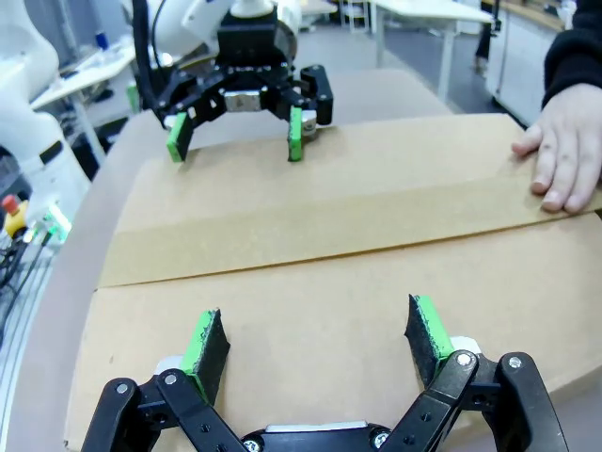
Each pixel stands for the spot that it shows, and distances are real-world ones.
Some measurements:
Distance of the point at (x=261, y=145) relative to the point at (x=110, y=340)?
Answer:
18.7 cm.
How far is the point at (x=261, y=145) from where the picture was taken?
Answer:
27.4 cm.
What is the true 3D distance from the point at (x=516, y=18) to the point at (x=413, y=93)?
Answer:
187.1 cm.
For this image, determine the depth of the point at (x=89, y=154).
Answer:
157.2 cm.
